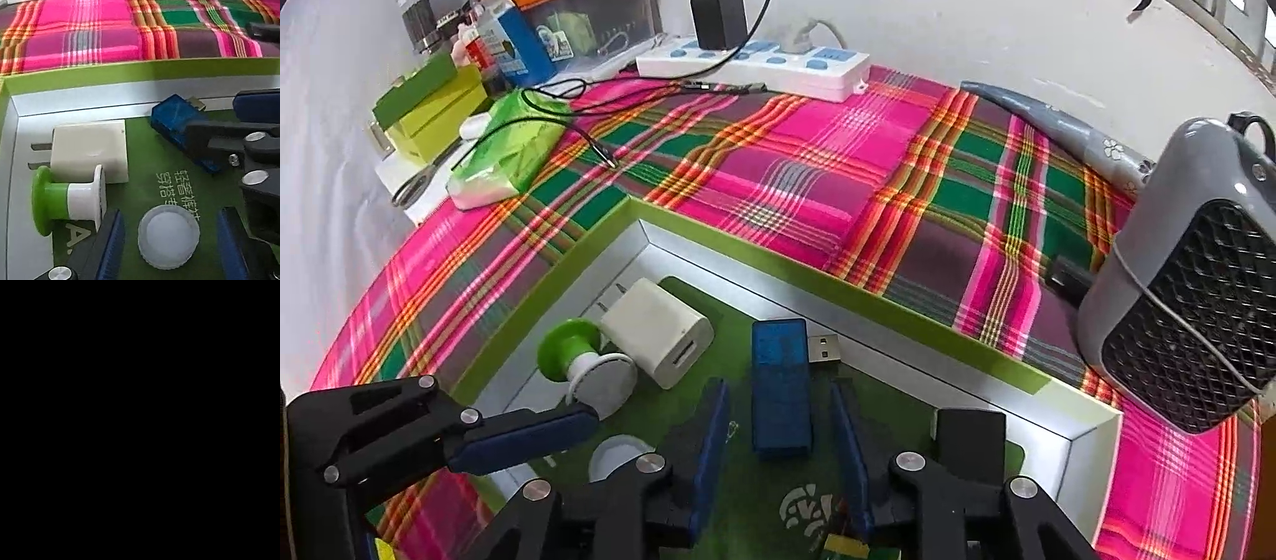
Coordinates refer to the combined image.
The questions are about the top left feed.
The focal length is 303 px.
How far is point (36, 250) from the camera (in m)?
0.13
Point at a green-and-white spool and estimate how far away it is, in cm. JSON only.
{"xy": [66, 199], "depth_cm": 12.5}
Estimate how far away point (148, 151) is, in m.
0.17
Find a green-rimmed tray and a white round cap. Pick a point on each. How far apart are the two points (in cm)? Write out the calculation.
Green-rimmed tray: at (145, 71), depth ≈ 17.9 cm
White round cap: at (169, 236), depth ≈ 12.6 cm
Difference across the image ≈ 8.4 cm
Depth difference = 17.9 - 12.6 = 5.3 cm
Total distance = sqrt(difference across the image^2 + depth difference^2) = sqrt(8.4^2 + 5.3^2) = 9.9 cm
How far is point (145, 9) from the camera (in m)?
0.29
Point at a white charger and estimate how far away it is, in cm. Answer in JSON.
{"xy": [91, 150], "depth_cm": 14.8}
